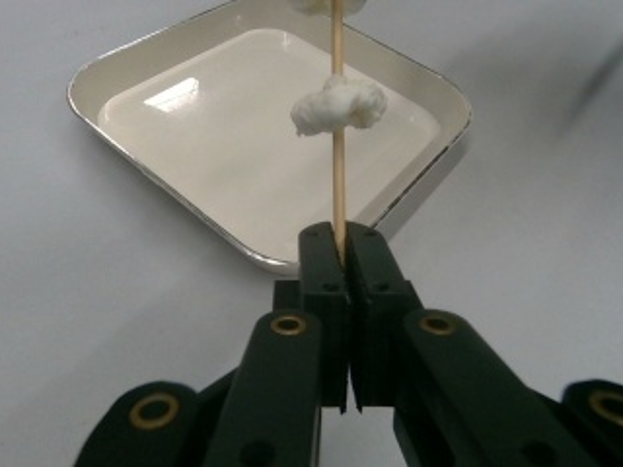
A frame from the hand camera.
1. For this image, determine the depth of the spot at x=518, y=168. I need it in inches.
8.7 inches, roughly.
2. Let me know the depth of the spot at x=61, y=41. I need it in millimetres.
225 millimetres or so.
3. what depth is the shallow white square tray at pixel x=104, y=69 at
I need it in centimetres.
19.4 centimetres.
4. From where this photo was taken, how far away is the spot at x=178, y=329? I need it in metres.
Looks like 0.144 metres.
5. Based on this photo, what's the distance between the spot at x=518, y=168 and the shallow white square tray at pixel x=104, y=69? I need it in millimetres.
That's roughly 210 millimetres.
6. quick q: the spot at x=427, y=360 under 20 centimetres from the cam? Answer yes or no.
Yes
